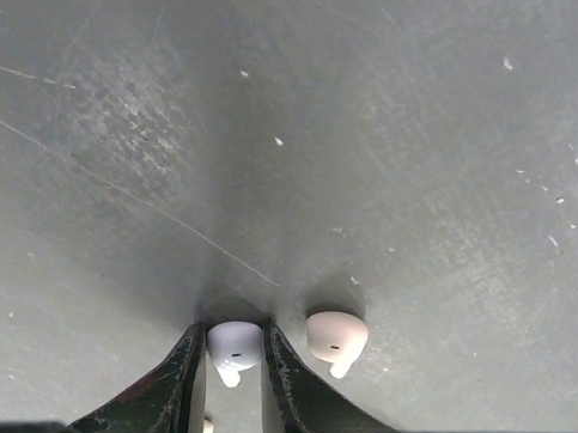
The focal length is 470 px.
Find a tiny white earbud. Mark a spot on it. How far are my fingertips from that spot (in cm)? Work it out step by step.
Where the fingertips would meet: pixel (235, 334), depth: about 14.9 cm
Tiny white earbud: pixel (336, 335), depth: about 13.3 cm
Ahead = object depth - fingertip depth = 13.3 - 14.9 = -1.6 cm
Right of the fingertips: about 2.9 cm
Down from the fingertips: about -0.2 cm
Total distance = sqrt(ahead^2 + right^2 + down^2) = sqrt((-1.6)^2 + 2.9^2 + (-0.2)^2) = 3.3 cm
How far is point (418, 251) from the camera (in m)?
0.12
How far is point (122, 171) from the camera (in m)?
0.11
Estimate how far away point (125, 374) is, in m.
0.17
